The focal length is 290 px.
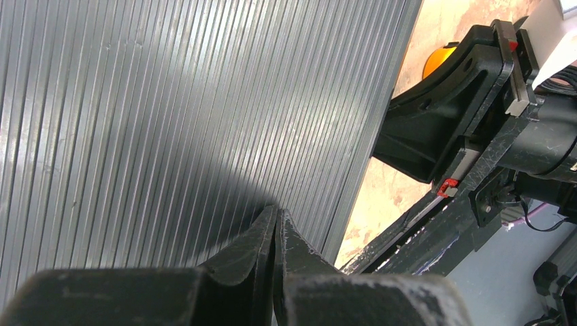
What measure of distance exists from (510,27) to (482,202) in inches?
11.82

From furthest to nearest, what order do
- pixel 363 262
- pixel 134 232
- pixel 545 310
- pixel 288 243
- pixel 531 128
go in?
pixel 545 310 > pixel 363 262 > pixel 531 128 > pixel 134 232 > pixel 288 243

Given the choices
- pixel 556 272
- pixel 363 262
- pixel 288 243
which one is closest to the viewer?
pixel 288 243

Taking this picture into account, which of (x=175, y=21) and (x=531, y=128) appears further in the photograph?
(x=531, y=128)

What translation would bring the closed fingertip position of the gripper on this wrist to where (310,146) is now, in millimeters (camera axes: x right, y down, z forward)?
(17, -34, 1)

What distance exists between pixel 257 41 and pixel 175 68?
0.04 m

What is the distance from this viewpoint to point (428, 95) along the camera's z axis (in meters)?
0.19

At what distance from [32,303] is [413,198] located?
1.213 feet

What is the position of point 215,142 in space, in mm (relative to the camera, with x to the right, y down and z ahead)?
(-34, -9, 128)

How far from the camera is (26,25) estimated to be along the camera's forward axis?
9.1cm

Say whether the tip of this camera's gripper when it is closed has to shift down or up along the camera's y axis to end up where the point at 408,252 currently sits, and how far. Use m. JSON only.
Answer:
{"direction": "down", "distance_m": 0.089}

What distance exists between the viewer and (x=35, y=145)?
0.10 meters

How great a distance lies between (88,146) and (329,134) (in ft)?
0.35

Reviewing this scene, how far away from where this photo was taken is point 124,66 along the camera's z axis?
0.10 metres

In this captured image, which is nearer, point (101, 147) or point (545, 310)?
point (101, 147)

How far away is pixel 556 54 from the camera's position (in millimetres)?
136

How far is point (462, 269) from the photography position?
443mm

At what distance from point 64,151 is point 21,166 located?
0.01 m

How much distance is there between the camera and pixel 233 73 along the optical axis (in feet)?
0.40

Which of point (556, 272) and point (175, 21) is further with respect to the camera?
point (556, 272)

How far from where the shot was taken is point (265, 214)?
0.417ft

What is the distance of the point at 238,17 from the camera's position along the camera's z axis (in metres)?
0.12

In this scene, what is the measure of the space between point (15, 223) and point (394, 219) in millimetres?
336

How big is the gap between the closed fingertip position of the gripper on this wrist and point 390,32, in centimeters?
11.0

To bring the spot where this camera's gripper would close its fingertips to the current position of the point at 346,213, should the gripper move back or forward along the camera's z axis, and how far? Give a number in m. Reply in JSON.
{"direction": "forward", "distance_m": 0.025}

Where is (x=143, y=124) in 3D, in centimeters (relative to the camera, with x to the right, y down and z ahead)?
(-5.8, -1.5, 11.3)

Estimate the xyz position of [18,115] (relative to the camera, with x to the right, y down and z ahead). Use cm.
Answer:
(-9.0, -1.6, 9.5)
